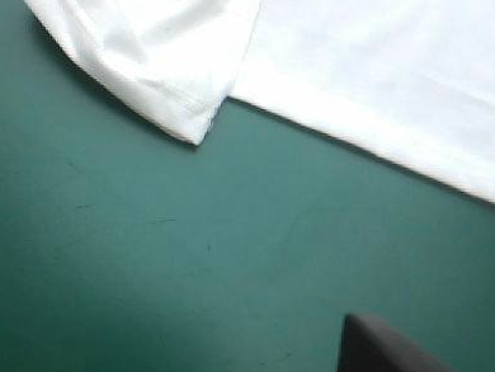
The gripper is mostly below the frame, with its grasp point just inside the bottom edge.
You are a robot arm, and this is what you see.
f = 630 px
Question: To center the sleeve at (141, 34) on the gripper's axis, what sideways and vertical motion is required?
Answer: left by 1.0 cm / up by 3.4 cm

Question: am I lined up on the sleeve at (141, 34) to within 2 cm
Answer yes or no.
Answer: no

